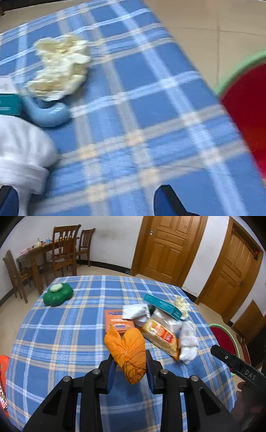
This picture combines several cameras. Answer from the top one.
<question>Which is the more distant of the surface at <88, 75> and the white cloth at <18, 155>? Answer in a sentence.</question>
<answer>Out of the surface at <88, 75> and the white cloth at <18, 155>, the one further from the camera is the surface at <88, 75>.</answer>
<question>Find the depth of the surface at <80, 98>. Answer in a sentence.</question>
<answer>From the look of it, the surface at <80, 98> is 24.0 cm from the camera.</answer>
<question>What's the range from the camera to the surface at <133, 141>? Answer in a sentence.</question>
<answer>The camera is separated from the surface at <133, 141> by 19.7 cm.</answer>
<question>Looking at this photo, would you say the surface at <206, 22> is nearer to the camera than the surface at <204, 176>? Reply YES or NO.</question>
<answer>NO.</answer>
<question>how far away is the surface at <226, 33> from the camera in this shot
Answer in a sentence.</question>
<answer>The surface at <226, 33> has a depth from the camera of 125.6 cm.</answer>
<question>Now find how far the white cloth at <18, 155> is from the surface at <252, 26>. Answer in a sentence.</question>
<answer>The distance of the surface at <252, 26> from the white cloth at <18, 155> is about 143.9 cm.</answer>
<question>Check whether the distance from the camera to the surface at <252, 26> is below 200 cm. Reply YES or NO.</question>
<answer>YES.</answer>
